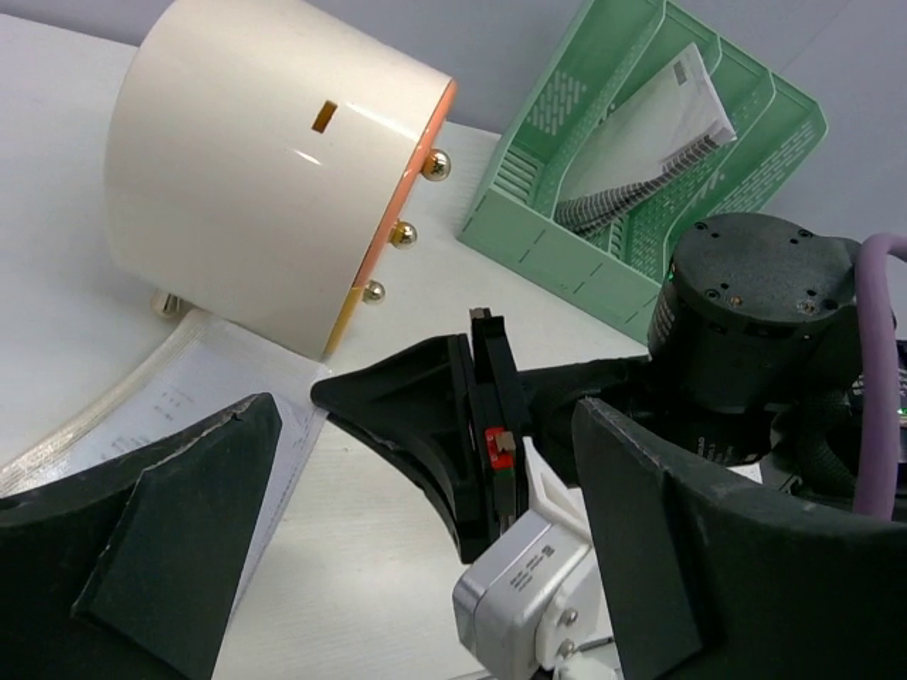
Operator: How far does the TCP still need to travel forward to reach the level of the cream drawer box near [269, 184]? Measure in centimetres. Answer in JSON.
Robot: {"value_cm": 19.5}
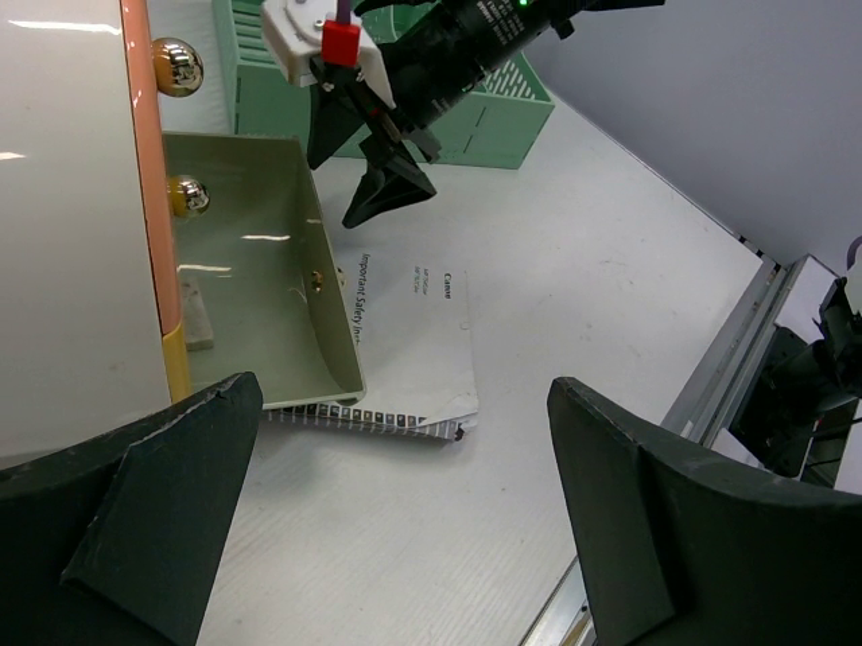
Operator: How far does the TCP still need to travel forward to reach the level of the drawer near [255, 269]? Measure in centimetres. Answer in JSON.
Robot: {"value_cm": 22.1}
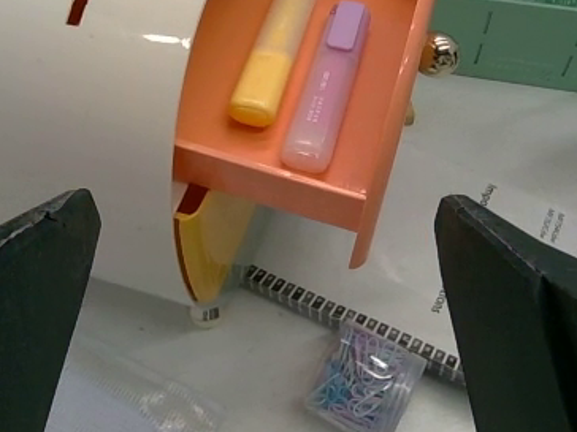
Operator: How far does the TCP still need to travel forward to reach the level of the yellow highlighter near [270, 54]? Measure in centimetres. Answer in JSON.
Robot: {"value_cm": 15.4}
